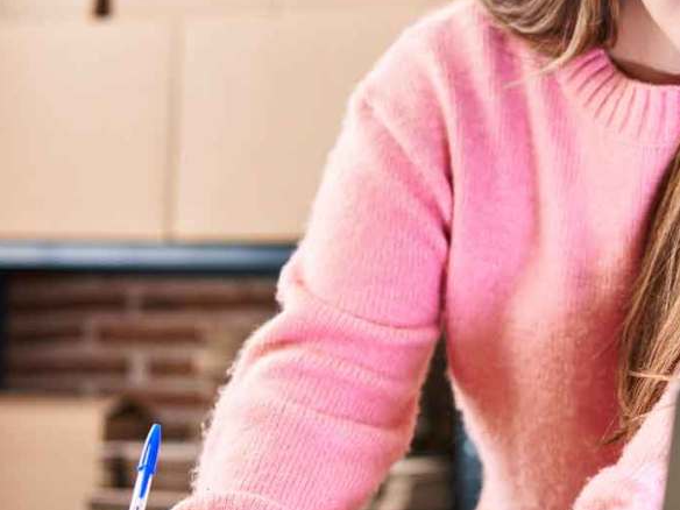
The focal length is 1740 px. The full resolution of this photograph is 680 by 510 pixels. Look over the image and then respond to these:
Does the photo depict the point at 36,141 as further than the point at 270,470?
Yes

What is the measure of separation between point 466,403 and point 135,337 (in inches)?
72.0

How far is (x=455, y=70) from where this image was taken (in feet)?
4.69

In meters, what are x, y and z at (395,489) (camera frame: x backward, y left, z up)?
(-2.62, -0.08, -0.35)

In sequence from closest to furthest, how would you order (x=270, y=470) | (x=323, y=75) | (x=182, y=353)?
(x=270, y=470), (x=323, y=75), (x=182, y=353)

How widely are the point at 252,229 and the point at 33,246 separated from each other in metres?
0.40

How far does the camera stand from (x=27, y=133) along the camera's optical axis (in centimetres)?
287

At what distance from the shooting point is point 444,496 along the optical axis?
2654 mm

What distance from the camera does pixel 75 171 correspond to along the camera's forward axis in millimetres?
2844

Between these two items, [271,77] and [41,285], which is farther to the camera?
[41,285]

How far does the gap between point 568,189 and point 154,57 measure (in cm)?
149

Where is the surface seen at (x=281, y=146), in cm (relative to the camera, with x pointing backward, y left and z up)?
(-273, 9, 17)

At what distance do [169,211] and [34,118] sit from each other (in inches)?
11.1

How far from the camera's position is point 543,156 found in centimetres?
143

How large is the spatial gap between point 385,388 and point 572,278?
0.61 feet

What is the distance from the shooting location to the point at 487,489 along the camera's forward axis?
1585mm

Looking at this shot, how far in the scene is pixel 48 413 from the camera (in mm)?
2881

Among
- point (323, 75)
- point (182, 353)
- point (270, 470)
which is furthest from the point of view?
point (182, 353)

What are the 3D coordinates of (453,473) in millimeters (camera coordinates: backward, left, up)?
(-2671, -174, -334)

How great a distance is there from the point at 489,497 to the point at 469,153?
35 centimetres

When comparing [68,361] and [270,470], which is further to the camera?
[68,361]

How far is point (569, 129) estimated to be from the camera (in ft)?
4.67

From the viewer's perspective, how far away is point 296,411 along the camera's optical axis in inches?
50.1
